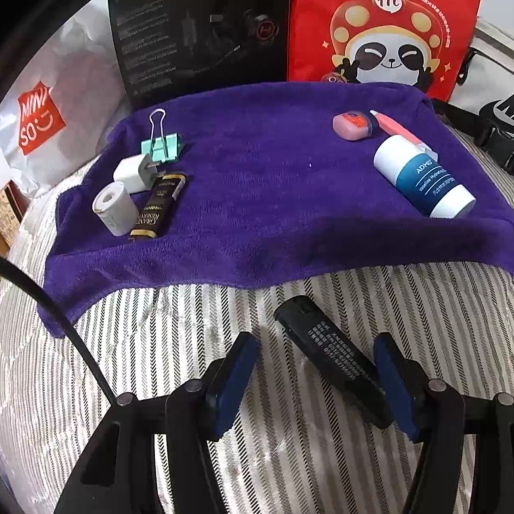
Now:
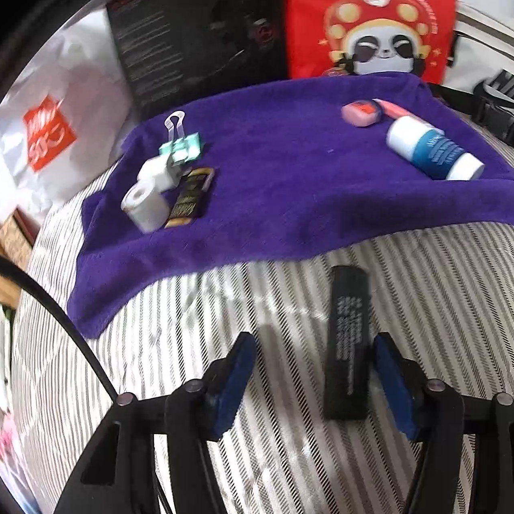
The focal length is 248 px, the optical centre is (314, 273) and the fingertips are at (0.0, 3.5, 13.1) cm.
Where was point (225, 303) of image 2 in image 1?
[177, 323]
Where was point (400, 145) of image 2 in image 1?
[386, 167]
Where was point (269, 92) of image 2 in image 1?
[258, 94]
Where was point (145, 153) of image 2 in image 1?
[126, 148]
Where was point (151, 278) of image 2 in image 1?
[112, 288]
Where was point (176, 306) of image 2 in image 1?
[133, 319]
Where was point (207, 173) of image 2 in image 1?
[179, 179]
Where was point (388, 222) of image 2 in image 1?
[356, 255]
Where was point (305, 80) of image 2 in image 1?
[299, 84]
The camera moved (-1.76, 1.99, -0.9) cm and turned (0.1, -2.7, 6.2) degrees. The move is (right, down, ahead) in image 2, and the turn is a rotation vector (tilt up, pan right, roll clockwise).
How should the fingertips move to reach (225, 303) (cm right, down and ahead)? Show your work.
Match in image 1: (177, 323)
Lens distortion: too large to triangulate
Depth by eye ≈ 13.7 cm
Right of the camera ≈ -5.2 cm
Down from the camera ≈ 1.7 cm
From the fingertips = (right, down, depth) − fingertips = (-5.2, 1.7, 13.7) − (0.0, 3.5, 13.1) = (-5.2, -1.8, 0.6) cm
Would closing now pinch that exact spot? no
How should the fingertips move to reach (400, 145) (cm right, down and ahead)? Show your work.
Match in image 1: (386, 167)
Lens distortion: too large to triangulate
Depth by eye ≈ 17.0 cm
Right of the camera ≈ 6.8 cm
Down from the camera ≈ -10.2 cm
From the fingertips = (right, down, depth) − fingertips = (6.8, -10.2, 17.0) − (0.0, 3.5, 13.1) = (6.8, -13.7, 3.9) cm
Would closing now pinch that exact spot? no
